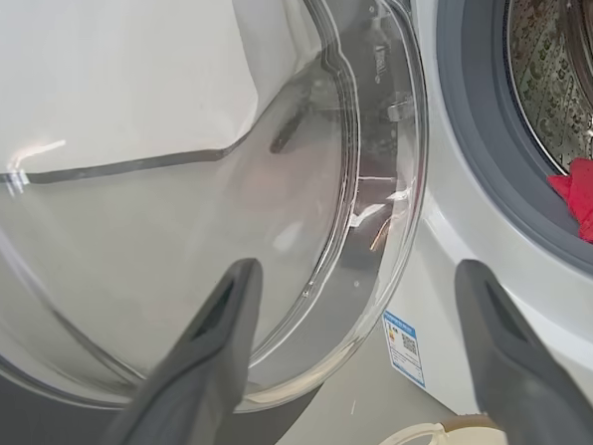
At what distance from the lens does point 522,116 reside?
462 millimetres

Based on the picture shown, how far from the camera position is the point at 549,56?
2.060 feet

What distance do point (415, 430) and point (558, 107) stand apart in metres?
0.47

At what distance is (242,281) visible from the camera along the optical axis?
96 millimetres

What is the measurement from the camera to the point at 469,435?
0.47 m

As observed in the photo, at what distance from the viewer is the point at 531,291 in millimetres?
432

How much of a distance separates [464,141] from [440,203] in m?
0.08

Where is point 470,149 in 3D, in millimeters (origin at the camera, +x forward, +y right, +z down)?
(432, 156, -67)

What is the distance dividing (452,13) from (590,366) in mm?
316

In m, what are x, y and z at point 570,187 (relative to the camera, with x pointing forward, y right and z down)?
(0.409, 0.240, -0.031)

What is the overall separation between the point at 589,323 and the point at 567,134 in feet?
1.09

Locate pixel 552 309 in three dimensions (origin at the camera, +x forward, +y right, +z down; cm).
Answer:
(41.9, 23.0, 7.8)

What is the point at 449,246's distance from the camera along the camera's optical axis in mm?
487

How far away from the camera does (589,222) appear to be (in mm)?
374

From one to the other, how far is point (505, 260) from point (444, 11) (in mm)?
229

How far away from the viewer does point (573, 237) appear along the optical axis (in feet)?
1.24

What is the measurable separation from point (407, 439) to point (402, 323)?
193 millimetres

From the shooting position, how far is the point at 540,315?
1.420 feet
